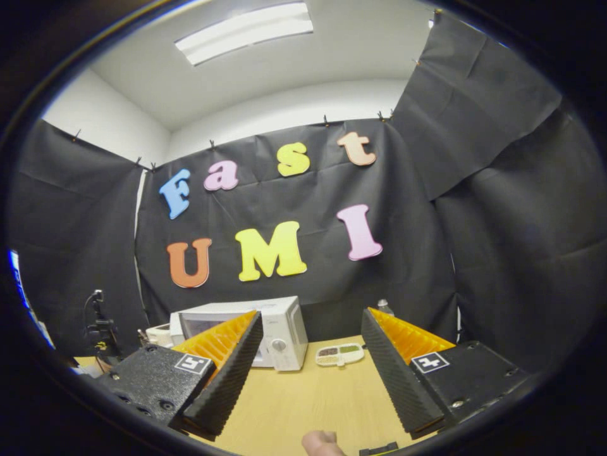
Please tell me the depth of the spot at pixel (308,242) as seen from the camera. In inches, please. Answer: 38.6 in.
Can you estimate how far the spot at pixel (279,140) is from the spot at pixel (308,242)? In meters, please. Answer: 0.783 m.
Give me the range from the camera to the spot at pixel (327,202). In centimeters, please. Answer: 102.9 cm.
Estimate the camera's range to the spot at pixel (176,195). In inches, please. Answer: 43.4 in.
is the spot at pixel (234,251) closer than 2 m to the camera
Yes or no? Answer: Yes.
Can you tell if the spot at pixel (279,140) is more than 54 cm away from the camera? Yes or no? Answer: Yes.
